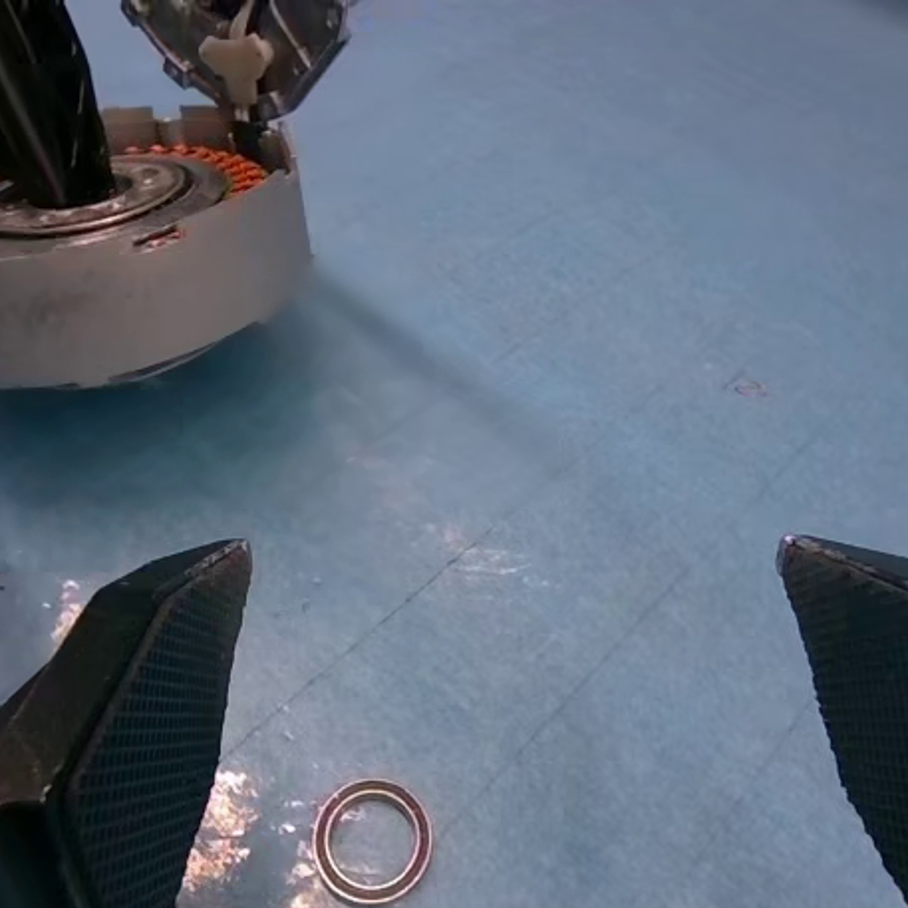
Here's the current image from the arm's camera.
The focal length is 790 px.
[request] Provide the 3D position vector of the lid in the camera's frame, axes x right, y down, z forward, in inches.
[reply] (-1.5, -3.7, 6.9)
